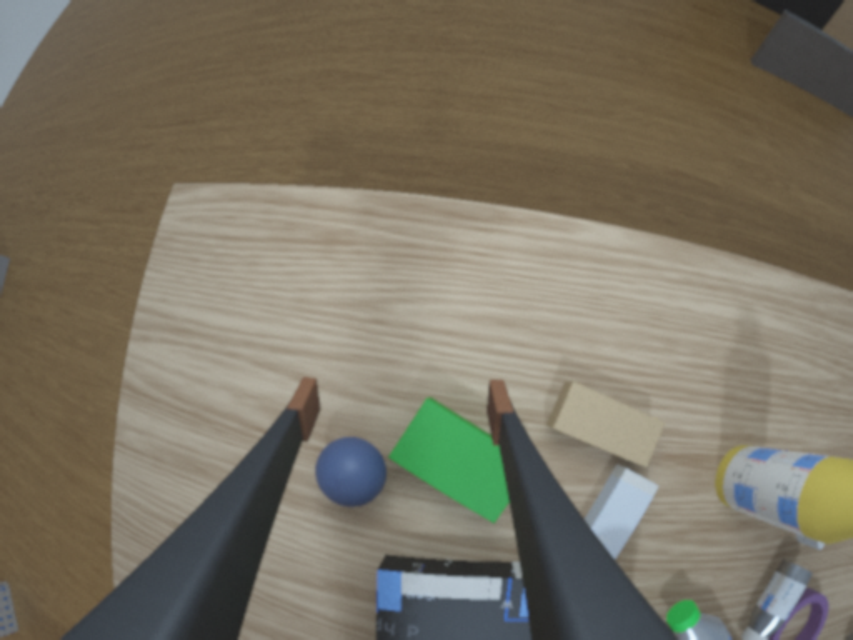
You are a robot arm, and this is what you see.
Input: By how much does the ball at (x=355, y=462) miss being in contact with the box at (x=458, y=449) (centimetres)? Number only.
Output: 0.7
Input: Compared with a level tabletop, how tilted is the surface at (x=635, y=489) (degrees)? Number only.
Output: 0
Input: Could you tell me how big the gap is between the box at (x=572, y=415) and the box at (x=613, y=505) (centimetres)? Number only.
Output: 0.7
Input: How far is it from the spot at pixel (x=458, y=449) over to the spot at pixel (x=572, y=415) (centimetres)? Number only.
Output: 8.9
